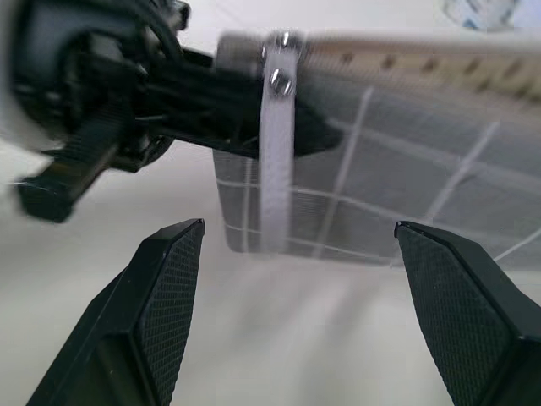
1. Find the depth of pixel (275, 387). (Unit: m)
Roughly 0.166 meters from the viewpoint.
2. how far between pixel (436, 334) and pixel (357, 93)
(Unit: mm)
About 82 millimeters.
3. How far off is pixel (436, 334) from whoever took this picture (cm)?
Maybe 7.7 centimeters.
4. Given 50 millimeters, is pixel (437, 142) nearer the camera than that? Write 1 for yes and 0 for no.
0
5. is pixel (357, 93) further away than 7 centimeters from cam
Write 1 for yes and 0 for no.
1
